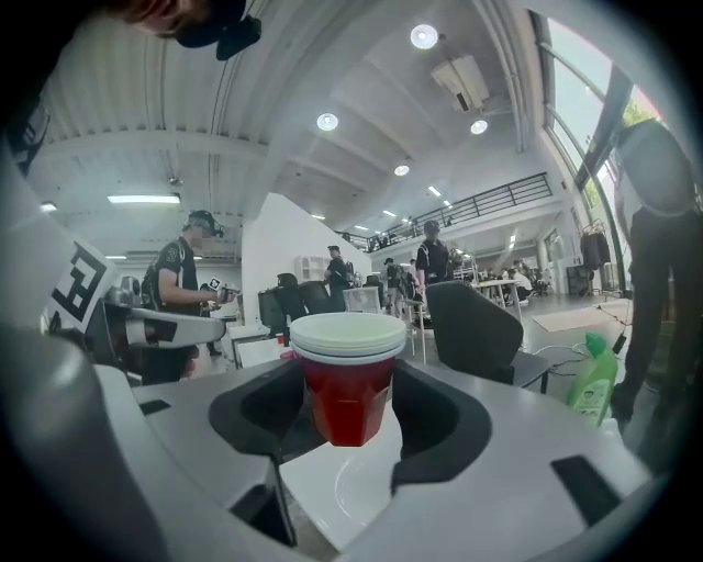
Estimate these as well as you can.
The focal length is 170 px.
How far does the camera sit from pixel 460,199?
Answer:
4.67 m
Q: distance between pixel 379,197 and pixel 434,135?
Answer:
3.25 m
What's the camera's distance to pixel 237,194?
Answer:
2.20 m
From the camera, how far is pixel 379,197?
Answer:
6.71 m
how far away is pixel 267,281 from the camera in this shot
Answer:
2.99 m
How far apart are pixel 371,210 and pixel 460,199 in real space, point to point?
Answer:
3.68 m
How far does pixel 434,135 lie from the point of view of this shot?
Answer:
4.00 m
